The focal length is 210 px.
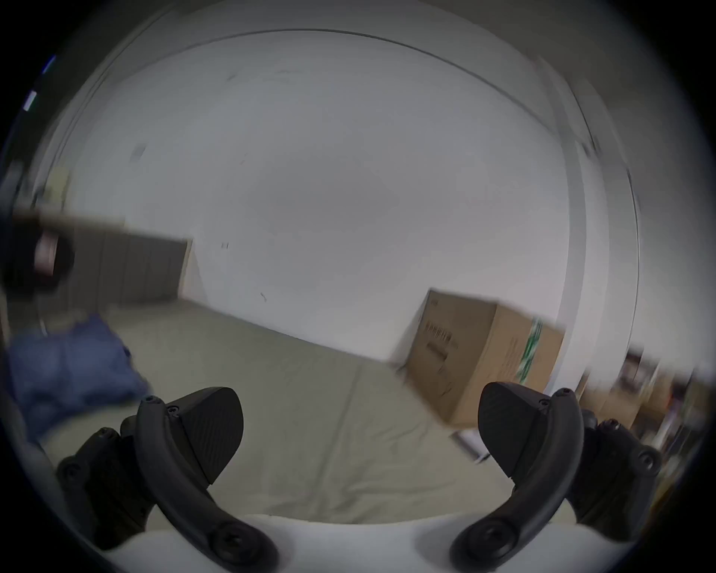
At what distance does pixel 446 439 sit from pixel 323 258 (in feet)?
3.377

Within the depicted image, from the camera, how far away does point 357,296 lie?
1190 mm

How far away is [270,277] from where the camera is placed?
1.124 meters

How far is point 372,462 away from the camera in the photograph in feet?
1.344

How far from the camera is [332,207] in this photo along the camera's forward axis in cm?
114.0

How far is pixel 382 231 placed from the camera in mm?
1182

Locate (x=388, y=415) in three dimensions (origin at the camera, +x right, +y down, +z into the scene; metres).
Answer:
(0.110, 0.453, 0.660)

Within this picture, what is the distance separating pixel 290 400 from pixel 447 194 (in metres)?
1.385

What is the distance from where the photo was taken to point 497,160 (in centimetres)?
124.5

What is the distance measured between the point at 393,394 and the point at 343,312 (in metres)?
0.526

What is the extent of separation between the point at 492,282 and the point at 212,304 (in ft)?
6.019

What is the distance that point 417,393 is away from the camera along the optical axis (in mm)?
899

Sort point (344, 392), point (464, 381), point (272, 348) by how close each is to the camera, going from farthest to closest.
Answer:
point (272, 348) > point (344, 392) > point (464, 381)

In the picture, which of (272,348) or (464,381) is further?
(272,348)

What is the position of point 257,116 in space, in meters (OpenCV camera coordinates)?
(-0.680, -1.158, 1.026)

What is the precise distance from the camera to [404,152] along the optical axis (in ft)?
3.815

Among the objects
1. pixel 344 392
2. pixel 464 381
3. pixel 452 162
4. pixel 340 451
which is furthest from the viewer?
pixel 452 162

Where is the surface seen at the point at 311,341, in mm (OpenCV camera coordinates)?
(-264, 309, 1170)

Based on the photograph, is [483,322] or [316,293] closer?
[483,322]

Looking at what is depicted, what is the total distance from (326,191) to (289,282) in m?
0.557

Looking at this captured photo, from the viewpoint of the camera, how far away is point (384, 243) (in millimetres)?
1188

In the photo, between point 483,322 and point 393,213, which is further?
point 393,213

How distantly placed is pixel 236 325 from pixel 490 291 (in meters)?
1.607
